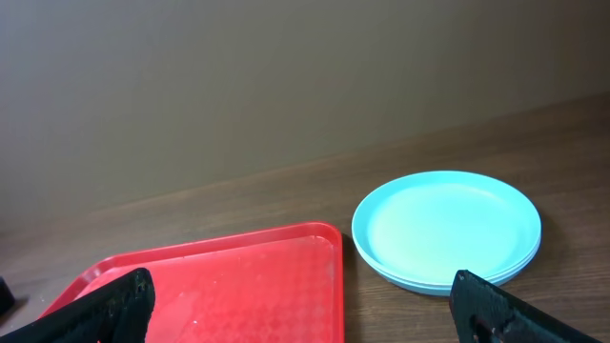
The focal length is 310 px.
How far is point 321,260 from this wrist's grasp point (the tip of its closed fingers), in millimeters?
294

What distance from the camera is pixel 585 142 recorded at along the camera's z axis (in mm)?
432

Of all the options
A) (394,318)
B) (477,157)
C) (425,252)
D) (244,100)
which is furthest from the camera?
(244,100)

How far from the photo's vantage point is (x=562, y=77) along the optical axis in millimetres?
504

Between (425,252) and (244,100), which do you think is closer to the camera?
(425,252)

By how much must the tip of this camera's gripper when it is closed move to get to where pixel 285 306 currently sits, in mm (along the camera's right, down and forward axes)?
(-18, 111, 235)

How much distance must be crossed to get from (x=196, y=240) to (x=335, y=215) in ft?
0.76

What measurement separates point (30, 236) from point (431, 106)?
94.0 cm

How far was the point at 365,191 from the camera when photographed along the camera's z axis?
0.49 metres

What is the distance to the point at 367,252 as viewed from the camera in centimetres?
34.8

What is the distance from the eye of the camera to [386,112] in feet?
1.84

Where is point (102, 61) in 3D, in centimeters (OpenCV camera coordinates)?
(-37.1, -20.2, 56.9)

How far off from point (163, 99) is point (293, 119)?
0.25m

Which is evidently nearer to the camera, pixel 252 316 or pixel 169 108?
pixel 252 316

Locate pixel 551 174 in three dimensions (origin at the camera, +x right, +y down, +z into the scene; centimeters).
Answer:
(32.1, 0.6, 39.4)

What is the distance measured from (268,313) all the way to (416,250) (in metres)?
0.18

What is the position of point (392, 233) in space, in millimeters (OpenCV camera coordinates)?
(110, 78, 378)

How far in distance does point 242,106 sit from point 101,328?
0.54 m

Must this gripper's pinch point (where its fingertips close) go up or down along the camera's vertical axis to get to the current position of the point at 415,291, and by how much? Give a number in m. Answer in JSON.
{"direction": "down", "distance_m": 0.081}

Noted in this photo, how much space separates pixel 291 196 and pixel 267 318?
25.1 cm

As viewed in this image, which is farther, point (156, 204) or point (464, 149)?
point (156, 204)

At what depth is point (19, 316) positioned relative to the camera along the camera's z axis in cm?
45.4

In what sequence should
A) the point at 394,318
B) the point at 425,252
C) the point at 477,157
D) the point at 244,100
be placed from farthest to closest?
the point at 244,100, the point at 477,157, the point at 425,252, the point at 394,318

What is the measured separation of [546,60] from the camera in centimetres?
49.3

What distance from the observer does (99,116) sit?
2.051 feet

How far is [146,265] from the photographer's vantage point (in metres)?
0.47

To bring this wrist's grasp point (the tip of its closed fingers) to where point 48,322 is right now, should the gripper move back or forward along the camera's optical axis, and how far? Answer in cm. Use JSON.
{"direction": "back", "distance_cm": 3.4}
